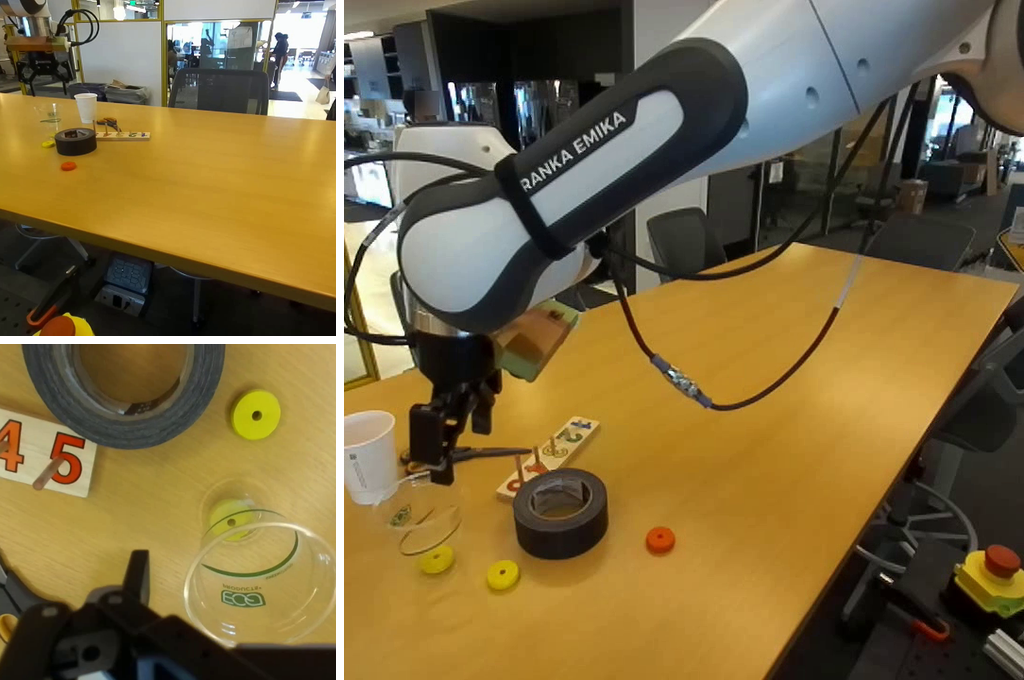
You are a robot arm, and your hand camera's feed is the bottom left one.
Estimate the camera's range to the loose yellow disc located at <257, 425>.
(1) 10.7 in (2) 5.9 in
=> 1
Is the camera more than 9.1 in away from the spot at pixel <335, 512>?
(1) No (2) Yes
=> 2
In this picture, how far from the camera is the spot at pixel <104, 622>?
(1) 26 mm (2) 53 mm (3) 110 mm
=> 3
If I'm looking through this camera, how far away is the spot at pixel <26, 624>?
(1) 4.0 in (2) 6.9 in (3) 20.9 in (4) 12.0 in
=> 1
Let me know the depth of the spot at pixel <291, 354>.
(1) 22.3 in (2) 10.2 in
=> 2
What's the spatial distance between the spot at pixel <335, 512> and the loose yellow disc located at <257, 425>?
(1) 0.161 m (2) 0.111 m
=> 2
